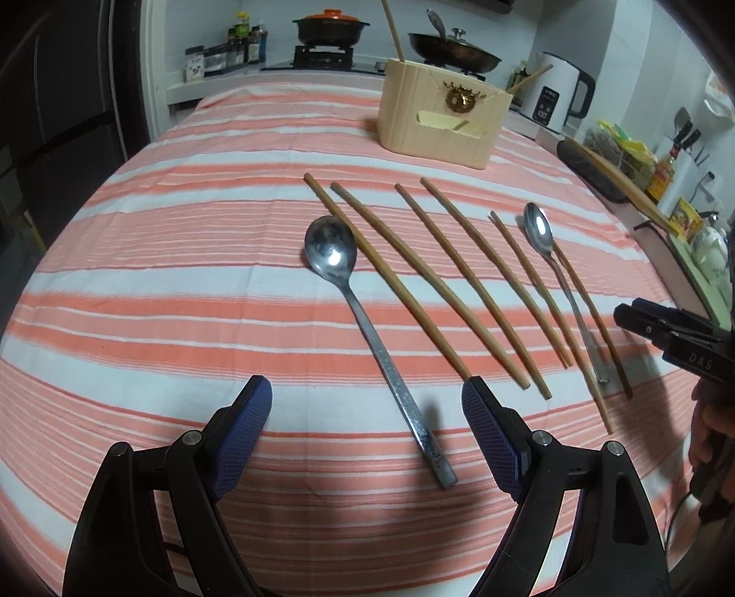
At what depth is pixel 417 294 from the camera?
18.4cm

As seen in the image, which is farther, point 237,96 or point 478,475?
point 237,96

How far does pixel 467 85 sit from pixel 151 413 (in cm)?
42.2

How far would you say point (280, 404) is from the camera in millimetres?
129

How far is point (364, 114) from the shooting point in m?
0.432

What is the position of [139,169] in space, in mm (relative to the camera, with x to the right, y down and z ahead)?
(-300, -179, 256)

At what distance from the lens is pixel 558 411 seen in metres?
0.141

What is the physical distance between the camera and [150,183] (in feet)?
0.768

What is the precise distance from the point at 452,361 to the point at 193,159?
13.92 inches

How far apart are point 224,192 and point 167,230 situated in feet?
0.220

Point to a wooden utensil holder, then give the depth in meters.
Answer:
[443, 117], 0.290 meters

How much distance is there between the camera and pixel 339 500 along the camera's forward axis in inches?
4.09

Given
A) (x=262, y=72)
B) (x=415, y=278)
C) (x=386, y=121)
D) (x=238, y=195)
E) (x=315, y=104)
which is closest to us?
(x=415, y=278)

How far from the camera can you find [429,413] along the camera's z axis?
13.6 cm

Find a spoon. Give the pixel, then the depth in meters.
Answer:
(332, 250), 0.176 meters

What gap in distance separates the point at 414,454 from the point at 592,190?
2.081 ft

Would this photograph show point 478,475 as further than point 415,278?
No

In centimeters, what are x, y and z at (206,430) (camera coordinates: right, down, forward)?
(-5.2, 4.1, 7.5)

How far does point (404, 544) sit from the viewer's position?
0.092m
